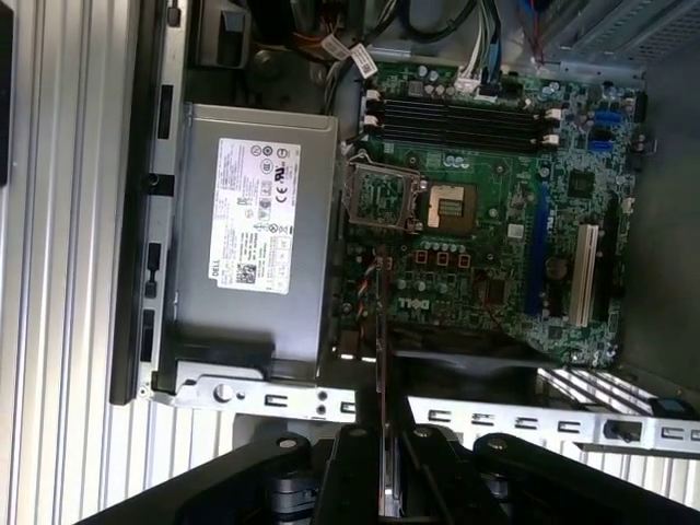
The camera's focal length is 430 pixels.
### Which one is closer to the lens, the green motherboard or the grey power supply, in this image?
grey power supply

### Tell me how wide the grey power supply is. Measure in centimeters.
8.1

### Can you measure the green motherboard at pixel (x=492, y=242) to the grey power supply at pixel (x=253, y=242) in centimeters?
22.6

